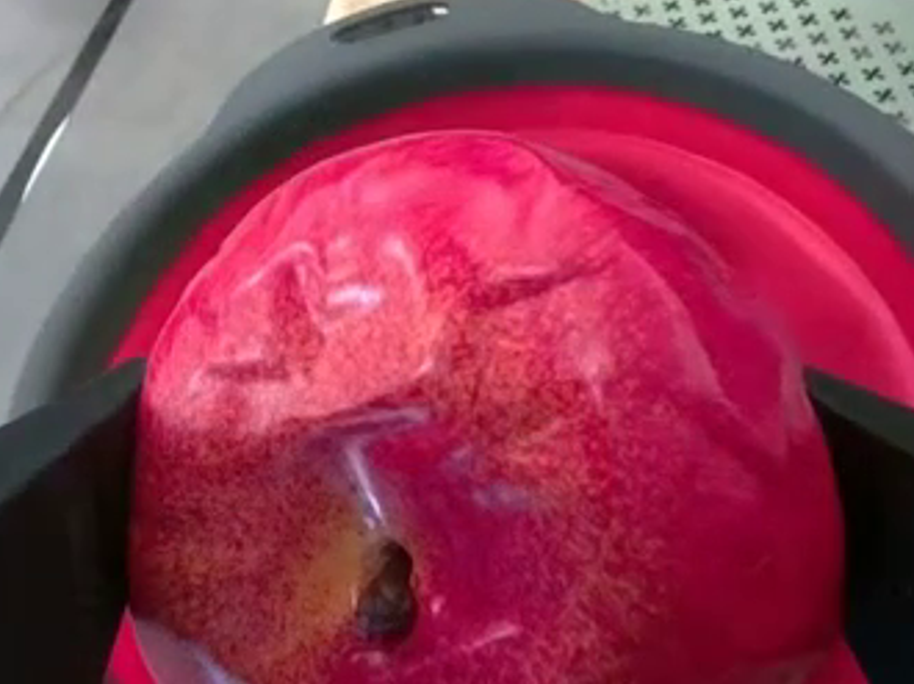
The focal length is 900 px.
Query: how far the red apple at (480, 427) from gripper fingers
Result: 3.1 centimetres.
